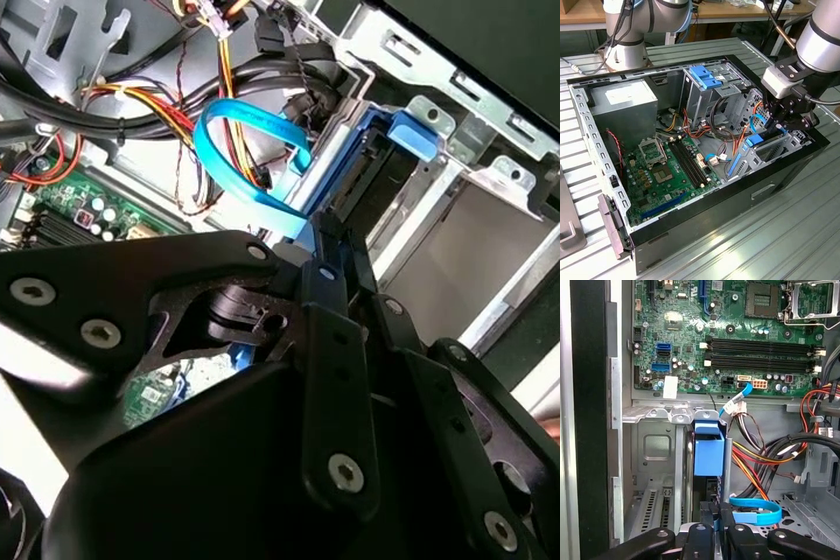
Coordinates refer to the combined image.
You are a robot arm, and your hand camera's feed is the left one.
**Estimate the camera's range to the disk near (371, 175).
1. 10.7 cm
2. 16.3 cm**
2

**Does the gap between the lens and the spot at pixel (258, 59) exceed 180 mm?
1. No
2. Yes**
2

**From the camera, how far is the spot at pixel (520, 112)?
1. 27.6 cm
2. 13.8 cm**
2

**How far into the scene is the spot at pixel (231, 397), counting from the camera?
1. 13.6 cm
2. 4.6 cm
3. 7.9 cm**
3

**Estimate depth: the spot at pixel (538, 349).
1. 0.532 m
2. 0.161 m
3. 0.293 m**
2

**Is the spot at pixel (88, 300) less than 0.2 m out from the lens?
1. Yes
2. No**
1

